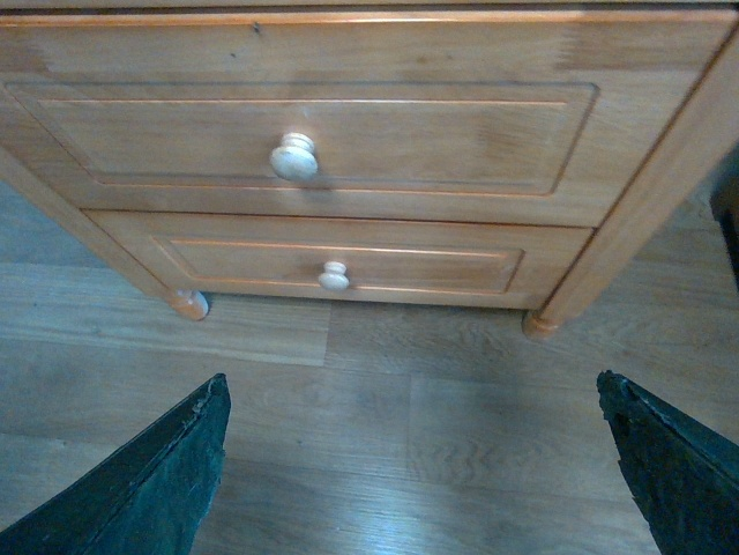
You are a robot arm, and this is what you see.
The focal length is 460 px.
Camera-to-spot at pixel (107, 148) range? 10.8 in
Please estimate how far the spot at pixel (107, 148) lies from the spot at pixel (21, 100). 1.8 in
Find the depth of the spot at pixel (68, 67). 8.7 in
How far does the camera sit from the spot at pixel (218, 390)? 3.6 in
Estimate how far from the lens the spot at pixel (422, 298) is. 17.5 in
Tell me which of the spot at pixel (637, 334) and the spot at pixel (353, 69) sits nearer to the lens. the spot at pixel (353, 69)
